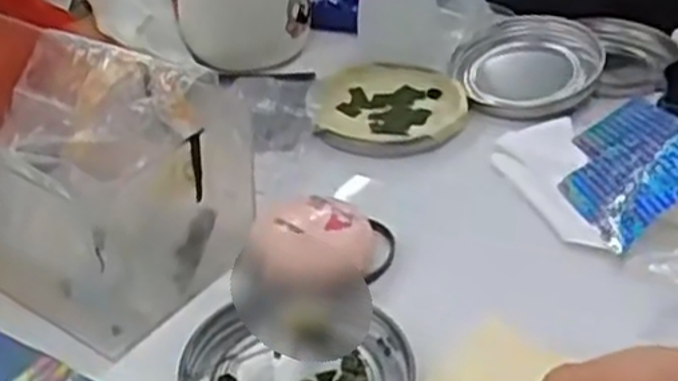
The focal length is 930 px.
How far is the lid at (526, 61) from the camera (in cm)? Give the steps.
Edge pixels: (448, 67), (604, 67)
Real size ≈ 8.3 cm
Apparent size = 604 - 448 = 156 px
Depth = focal length × real size / apparent size = 930 × 8.3 / 156 = 49.5 cm
